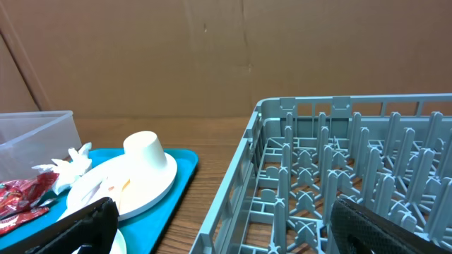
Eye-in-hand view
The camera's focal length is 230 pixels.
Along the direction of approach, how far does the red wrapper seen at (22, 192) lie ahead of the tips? 22.2 centimetres
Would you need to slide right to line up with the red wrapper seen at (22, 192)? nope
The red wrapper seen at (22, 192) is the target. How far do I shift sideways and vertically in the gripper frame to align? left by 33.5 centimetres, down by 18.6 centimetres
